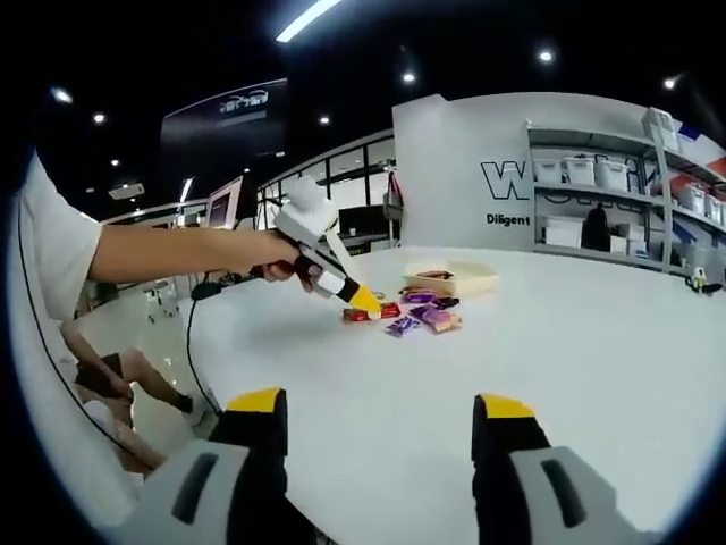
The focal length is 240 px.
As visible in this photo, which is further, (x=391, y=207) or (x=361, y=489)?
(x=391, y=207)

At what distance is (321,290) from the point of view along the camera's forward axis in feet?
0.95

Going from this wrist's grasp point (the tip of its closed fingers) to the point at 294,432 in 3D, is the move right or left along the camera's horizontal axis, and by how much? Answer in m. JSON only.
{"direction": "left", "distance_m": 0.070}

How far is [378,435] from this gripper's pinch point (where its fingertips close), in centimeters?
5.0

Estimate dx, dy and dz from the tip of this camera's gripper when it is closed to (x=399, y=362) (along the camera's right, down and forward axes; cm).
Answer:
(1.3, 2.1, 10.4)

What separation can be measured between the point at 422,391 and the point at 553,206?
104.92 inches

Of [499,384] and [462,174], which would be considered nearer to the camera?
[499,384]

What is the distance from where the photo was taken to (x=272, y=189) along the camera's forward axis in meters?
4.81

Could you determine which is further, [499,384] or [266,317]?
[266,317]

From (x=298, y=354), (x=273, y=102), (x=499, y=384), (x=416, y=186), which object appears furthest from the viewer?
(x=416, y=186)

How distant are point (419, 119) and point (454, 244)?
1.67m

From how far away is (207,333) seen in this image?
310 millimetres

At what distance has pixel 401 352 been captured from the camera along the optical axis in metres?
0.25

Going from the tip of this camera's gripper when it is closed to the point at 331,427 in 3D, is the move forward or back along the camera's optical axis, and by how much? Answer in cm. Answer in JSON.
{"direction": "forward", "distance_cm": 2.2}

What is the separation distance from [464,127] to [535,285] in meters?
2.64

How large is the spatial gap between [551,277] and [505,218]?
2.16 metres

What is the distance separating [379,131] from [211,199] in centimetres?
335.9

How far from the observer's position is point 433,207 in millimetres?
2702

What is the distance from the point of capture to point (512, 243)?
2.31 metres

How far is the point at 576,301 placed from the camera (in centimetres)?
33.0

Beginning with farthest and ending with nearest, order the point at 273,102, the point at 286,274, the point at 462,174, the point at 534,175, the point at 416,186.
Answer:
the point at 416,186
the point at 462,174
the point at 534,175
the point at 273,102
the point at 286,274

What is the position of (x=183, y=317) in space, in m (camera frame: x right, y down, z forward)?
(-0.407, 0.064, 0.381)

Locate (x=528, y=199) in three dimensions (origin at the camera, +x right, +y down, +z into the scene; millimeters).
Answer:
(1634, -943, 2065)

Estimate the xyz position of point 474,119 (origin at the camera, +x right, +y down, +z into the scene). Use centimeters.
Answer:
(114.5, -194.0, 209.7)

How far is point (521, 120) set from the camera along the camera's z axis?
1796 millimetres

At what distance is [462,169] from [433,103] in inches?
38.49

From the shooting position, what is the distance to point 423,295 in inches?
15.34
